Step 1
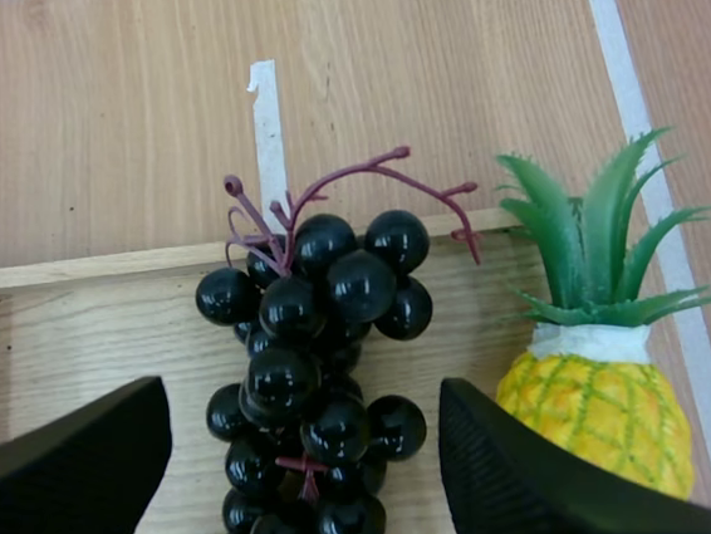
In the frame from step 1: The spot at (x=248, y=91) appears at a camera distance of 23 centimetres.
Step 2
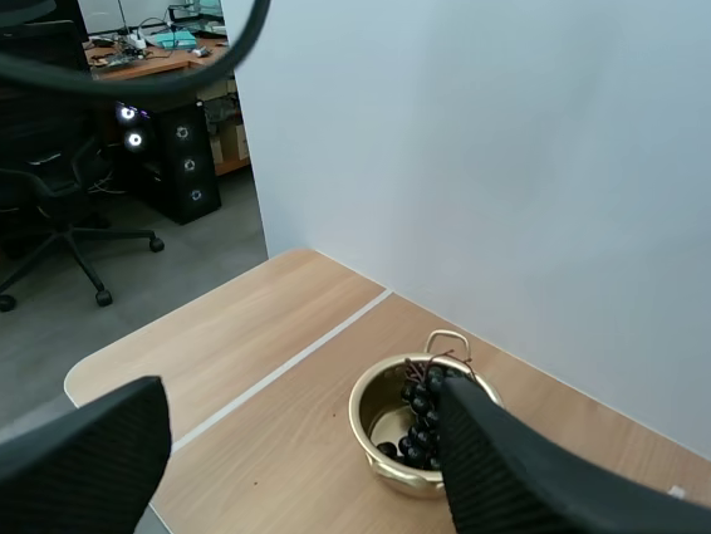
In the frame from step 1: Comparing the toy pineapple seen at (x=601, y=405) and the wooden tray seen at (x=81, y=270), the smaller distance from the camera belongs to the toy pineapple.
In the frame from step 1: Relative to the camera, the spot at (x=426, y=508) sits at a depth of 18 centimetres.
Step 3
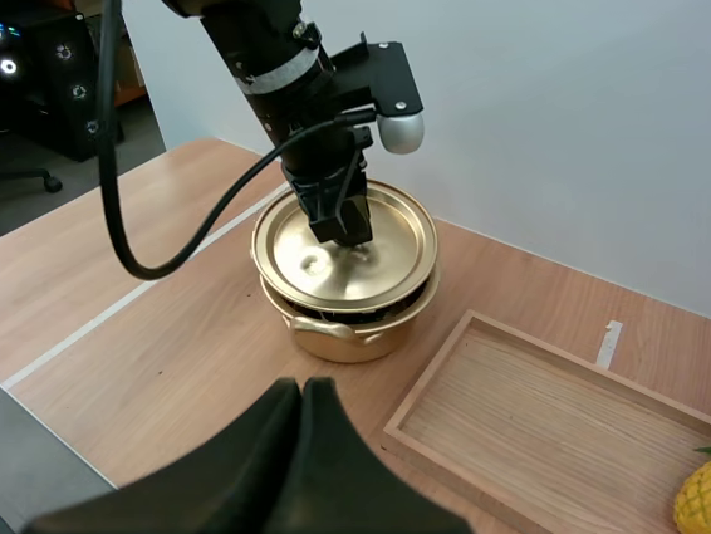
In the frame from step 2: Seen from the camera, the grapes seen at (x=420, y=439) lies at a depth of 52 centimetres.
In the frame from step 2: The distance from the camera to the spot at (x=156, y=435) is 11 centimetres.
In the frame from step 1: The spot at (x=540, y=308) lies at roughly 15 centimetres from the camera.
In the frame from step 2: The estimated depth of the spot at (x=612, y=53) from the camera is 43 centimetres.
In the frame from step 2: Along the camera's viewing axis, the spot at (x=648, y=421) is 58 centimetres out.
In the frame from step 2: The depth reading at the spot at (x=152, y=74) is 226 centimetres.
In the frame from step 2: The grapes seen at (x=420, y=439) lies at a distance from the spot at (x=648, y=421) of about 29 centimetres.
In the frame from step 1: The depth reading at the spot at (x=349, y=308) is 14 centimetres.
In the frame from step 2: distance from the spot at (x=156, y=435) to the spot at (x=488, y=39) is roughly 51 centimetres
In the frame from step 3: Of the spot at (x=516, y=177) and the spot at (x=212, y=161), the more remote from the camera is the spot at (x=212, y=161).
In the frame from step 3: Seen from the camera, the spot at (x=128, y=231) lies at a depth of 62 centimetres.
